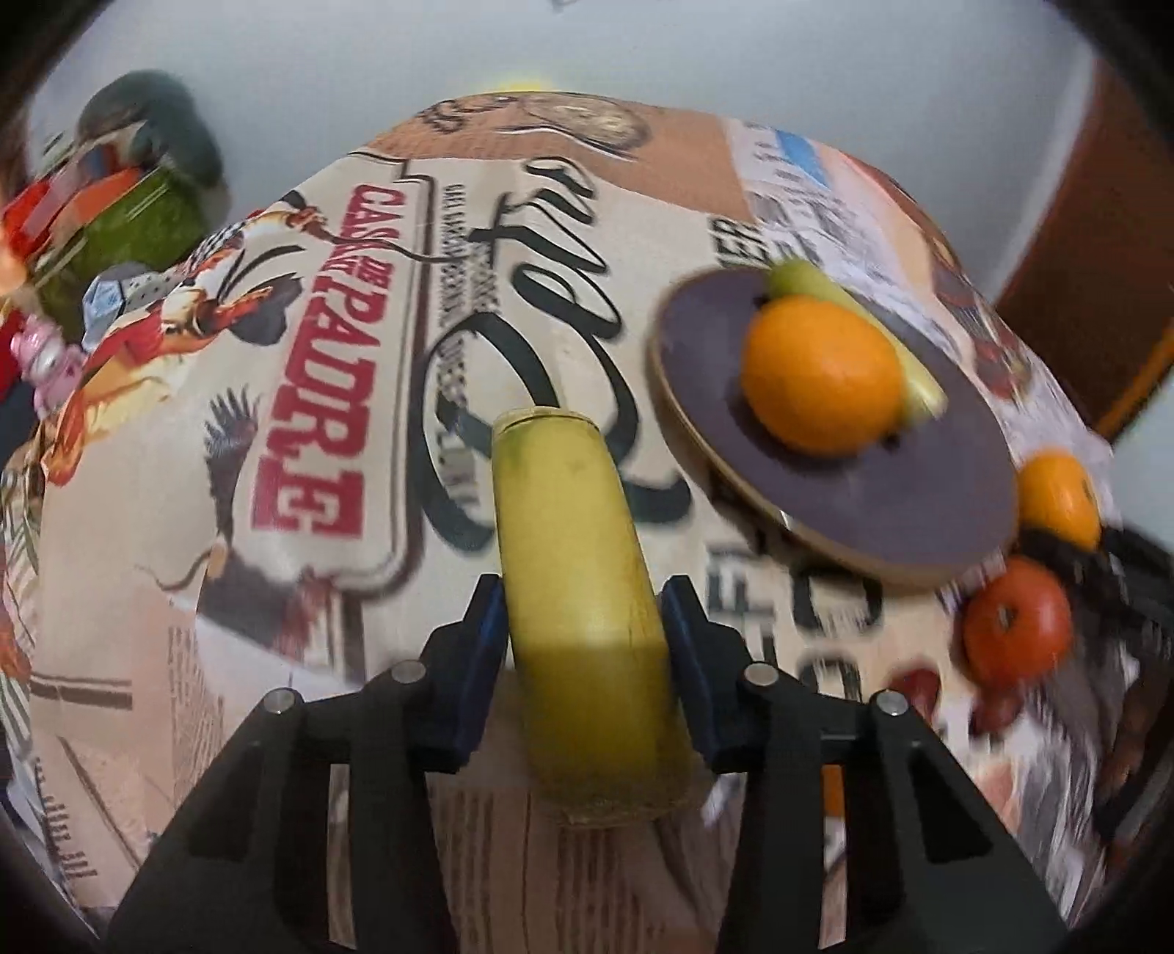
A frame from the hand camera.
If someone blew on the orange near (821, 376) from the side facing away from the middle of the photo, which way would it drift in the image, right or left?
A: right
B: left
B: left
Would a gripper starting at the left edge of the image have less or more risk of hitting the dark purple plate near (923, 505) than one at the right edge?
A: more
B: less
B: less
